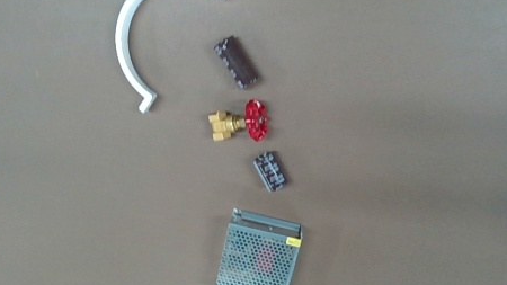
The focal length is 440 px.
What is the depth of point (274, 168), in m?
0.570
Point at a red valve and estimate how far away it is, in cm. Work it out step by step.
Position in the image: (256, 114)
Endpoints: (256, 100), (256, 140)
Span in pixels = 140 - 100 = 40 px
Actual span: about 4.9 cm
Depth = focal length * actual span / span in pixels = 440 * 4.9 / 40 = 53.9 cm
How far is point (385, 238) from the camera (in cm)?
61.0
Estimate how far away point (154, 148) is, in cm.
59.8
